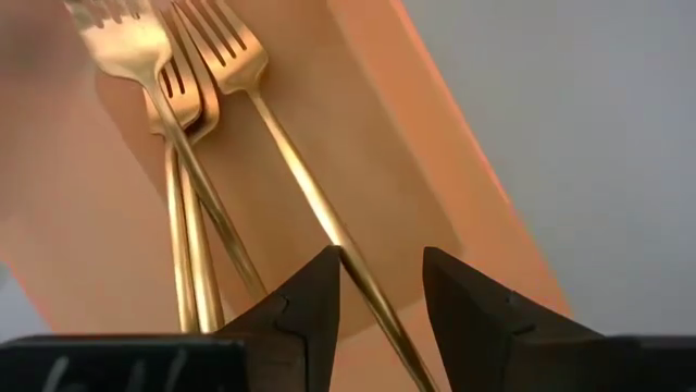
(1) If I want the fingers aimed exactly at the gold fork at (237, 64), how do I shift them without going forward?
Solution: Just 54mm to the left and 58mm up.
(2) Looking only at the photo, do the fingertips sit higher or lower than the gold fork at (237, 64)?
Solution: In the photo, the fingertips appear lower than the gold fork at (237, 64).
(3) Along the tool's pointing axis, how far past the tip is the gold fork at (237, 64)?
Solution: 49mm from the fingertips.
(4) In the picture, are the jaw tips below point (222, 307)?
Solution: No.
